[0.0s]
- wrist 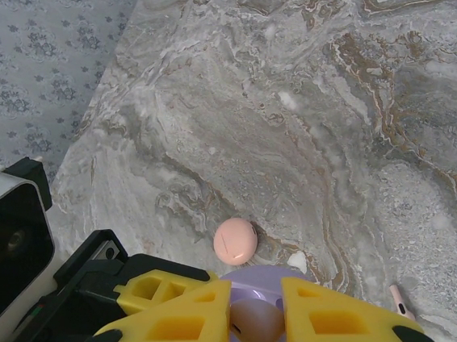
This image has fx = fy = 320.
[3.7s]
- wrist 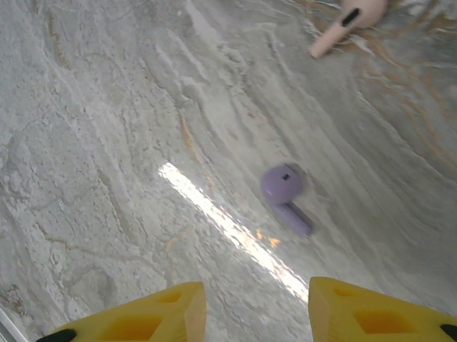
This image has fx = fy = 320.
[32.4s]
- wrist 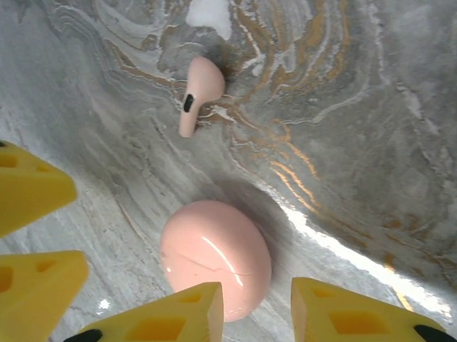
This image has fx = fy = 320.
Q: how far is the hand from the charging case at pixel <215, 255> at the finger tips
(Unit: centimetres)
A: 2.4
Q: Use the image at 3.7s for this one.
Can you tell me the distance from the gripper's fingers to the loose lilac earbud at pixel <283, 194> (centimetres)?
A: 4.9
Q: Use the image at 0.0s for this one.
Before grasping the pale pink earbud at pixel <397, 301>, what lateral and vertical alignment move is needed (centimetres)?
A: 11.1 to the right, then 12.0 down
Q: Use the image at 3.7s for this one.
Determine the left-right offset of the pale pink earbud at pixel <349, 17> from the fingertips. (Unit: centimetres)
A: 3.4 to the right
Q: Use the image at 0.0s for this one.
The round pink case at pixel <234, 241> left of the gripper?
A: yes
